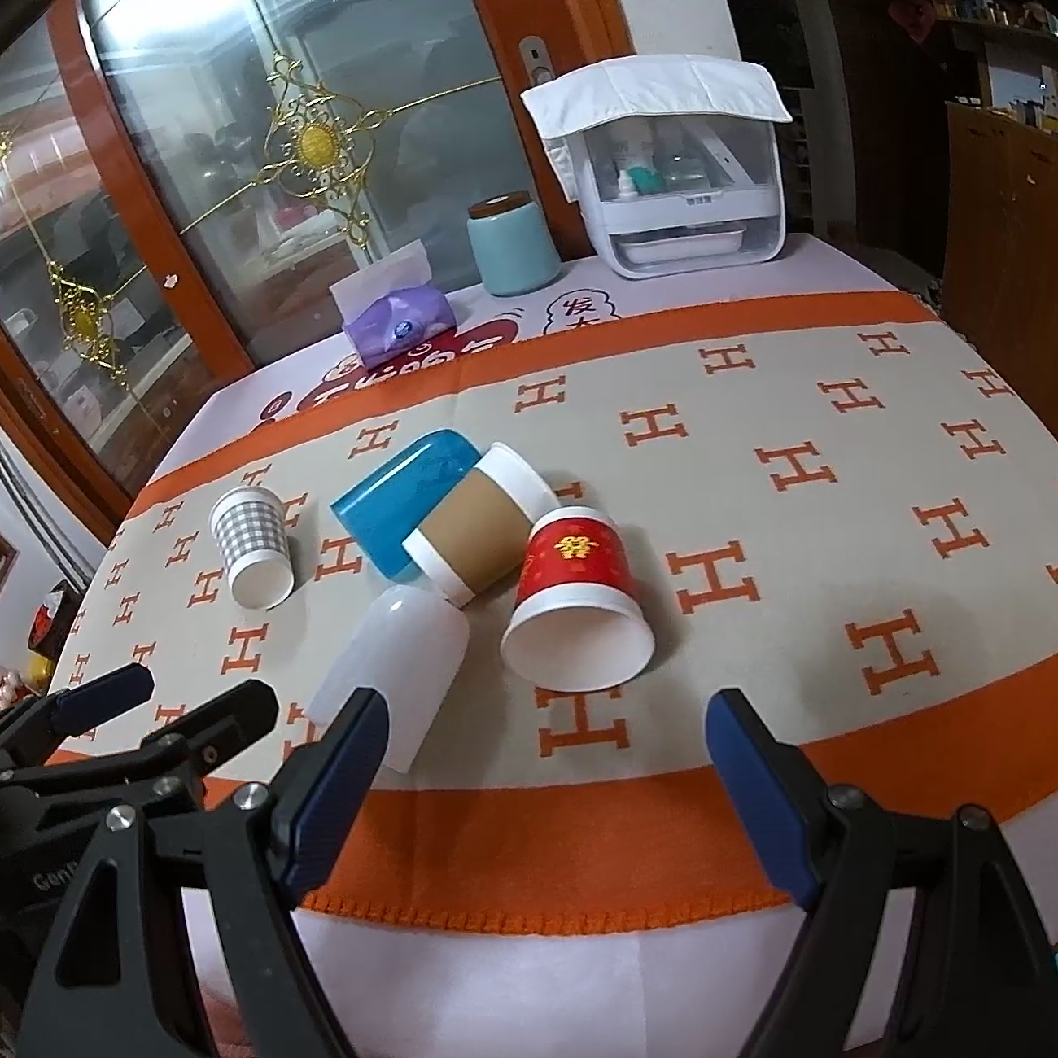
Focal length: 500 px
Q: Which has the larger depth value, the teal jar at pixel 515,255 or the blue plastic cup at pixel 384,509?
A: The teal jar.
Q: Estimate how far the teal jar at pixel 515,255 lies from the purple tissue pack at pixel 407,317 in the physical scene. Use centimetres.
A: 16.3 centimetres.
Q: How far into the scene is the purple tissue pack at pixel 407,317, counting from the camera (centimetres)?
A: 55.3 centimetres.
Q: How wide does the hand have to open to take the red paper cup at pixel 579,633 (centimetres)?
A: 6.0 centimetres.
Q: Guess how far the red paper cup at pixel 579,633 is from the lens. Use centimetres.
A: 23.5 centimetres.
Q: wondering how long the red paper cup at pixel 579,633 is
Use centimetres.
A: 9.1 centimetres.
